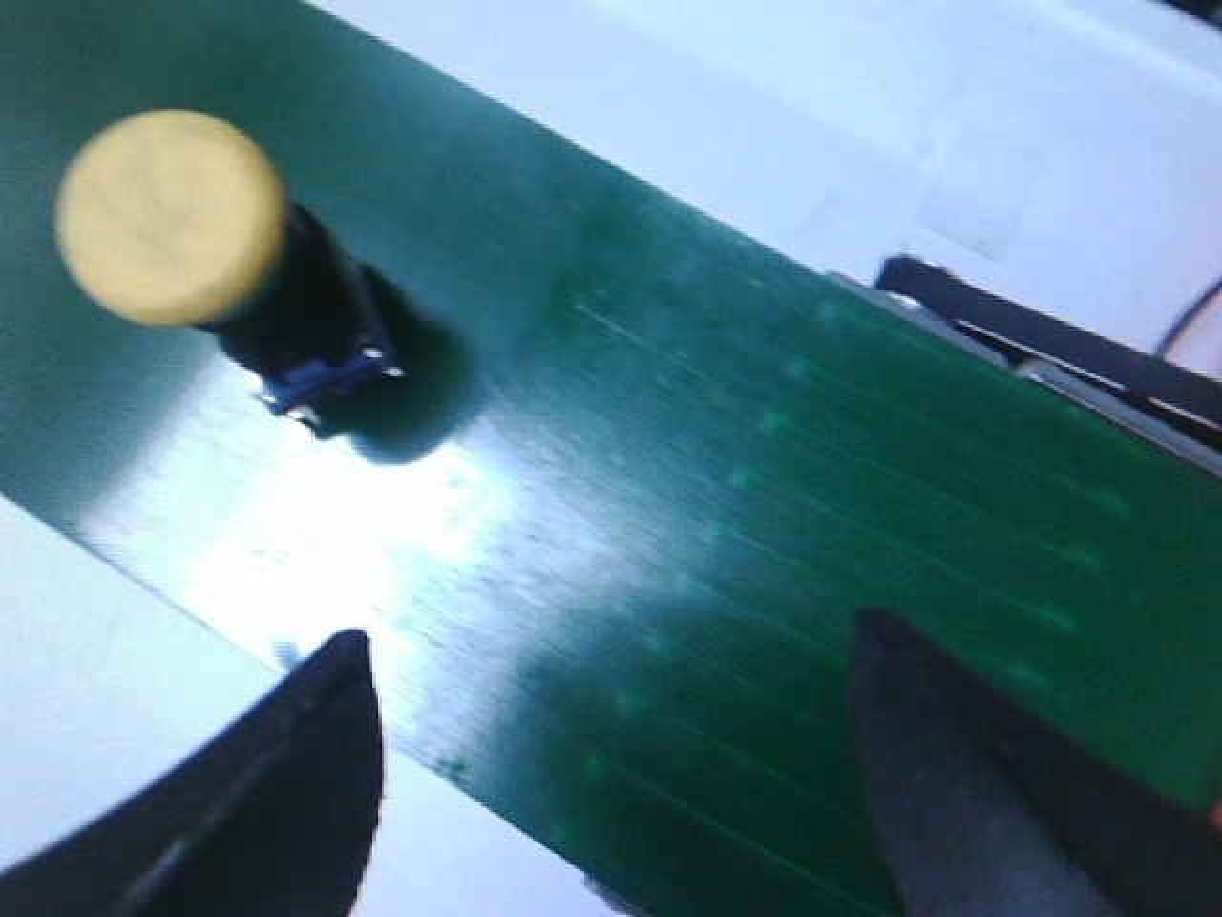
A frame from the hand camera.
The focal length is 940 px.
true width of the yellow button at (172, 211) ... 0.036 m
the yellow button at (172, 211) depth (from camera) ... 0.155 m
